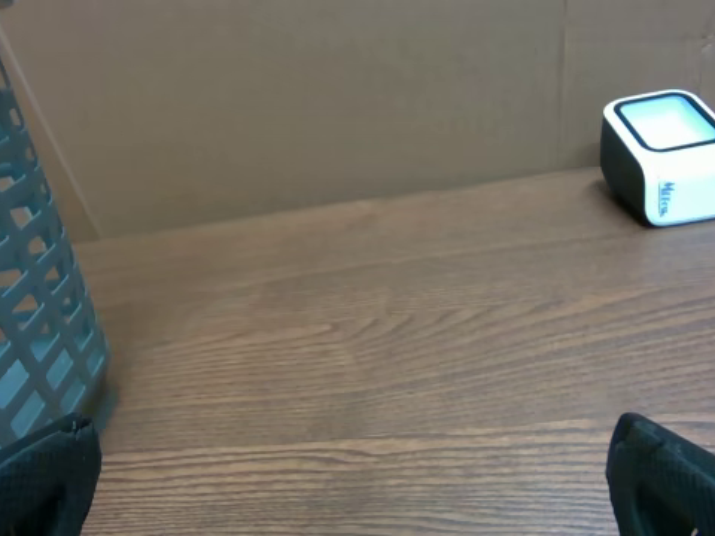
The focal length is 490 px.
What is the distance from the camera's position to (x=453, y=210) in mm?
548

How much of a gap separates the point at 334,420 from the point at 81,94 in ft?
1.698

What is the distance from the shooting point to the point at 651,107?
0.460 metres

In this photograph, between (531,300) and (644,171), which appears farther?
(644,171)

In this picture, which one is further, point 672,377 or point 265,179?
point 265,179

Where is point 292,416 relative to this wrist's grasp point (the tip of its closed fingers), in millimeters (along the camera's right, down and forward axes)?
(-41, 67, 232)

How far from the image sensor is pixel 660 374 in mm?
304

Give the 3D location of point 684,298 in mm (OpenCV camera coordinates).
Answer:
(241, 23, 359)

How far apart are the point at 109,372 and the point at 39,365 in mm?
132

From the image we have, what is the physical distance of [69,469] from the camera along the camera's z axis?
79 mm

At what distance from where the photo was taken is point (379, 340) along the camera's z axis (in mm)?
379

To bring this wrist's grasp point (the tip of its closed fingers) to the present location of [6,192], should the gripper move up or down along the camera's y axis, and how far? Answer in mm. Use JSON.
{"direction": "up", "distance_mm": 76}

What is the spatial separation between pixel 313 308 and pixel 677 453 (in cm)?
36.6

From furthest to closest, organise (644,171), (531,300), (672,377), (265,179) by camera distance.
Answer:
(265,179) > (644,171) > (531,300) > (672,377)

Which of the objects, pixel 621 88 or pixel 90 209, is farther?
pixel 90 209

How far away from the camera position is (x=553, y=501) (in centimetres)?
24.8

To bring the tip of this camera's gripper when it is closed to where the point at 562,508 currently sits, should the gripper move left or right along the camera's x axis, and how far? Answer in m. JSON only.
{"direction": "right", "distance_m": 0.106}

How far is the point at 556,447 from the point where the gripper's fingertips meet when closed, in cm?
22.3

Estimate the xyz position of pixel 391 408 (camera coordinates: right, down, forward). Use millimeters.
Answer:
(22, 92, 318)

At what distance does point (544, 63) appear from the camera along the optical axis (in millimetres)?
526

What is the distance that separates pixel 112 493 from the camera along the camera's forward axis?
297 mm

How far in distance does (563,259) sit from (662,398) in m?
0.162

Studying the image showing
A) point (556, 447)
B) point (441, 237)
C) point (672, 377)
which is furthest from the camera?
point (441, 237)

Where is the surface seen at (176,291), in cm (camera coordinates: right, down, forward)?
(-19.1, 2.4, 50.4)

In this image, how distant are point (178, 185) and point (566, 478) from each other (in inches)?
21.93

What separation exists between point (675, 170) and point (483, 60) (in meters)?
0.227

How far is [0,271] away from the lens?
272 millimetres
